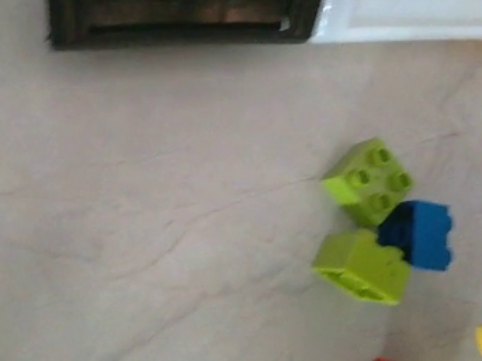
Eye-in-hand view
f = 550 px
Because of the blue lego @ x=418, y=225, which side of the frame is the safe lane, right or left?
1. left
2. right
1
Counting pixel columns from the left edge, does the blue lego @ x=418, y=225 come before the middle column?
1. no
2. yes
1
